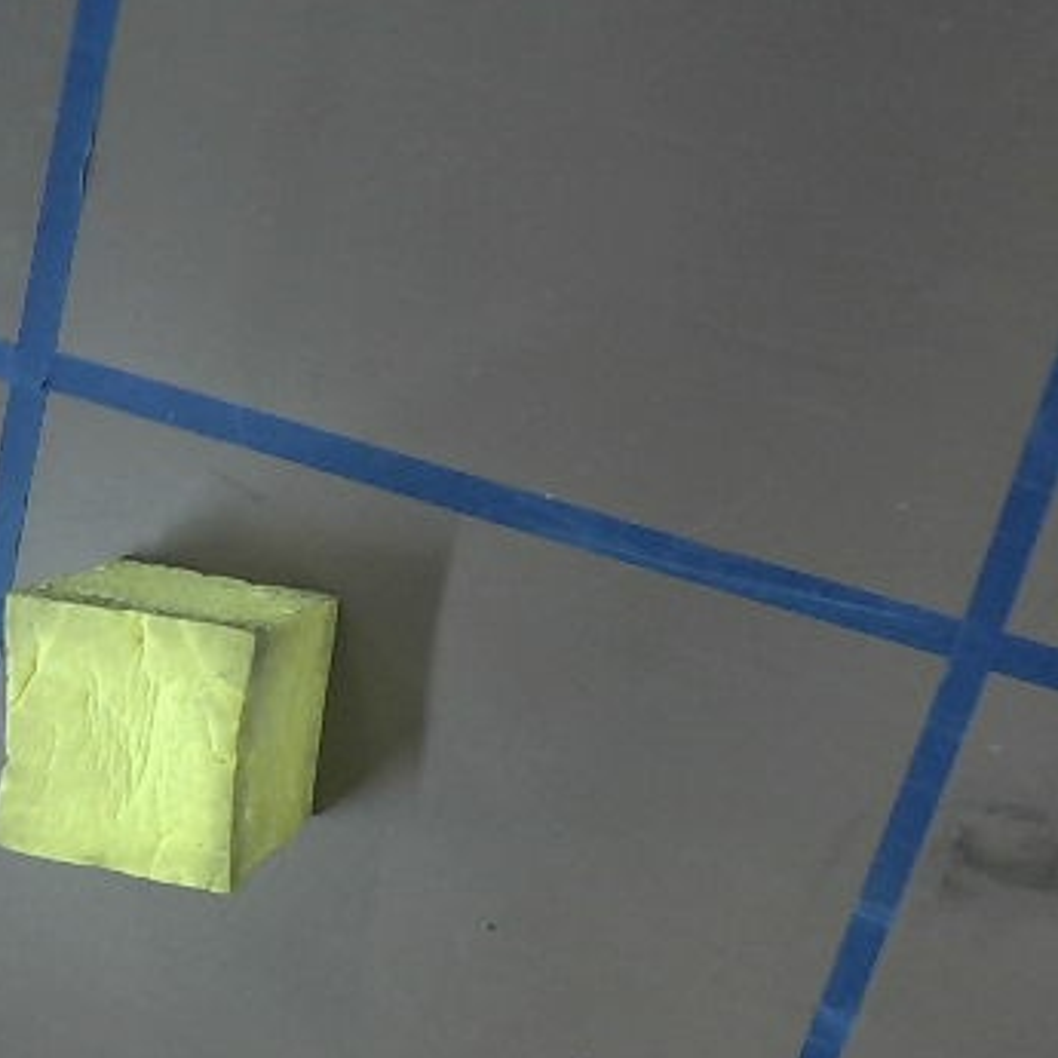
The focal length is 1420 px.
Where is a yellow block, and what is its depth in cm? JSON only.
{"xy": [164, 688], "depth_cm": 31.4}
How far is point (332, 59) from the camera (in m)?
0.333
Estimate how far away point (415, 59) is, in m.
0.330
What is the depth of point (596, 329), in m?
0.339
